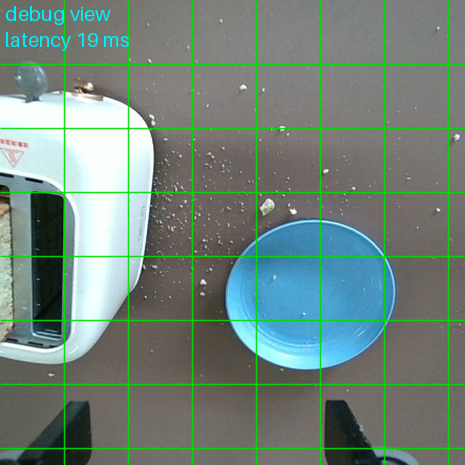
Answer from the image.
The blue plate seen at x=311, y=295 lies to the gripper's right.
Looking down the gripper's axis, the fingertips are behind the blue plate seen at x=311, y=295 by 331 millimetres.
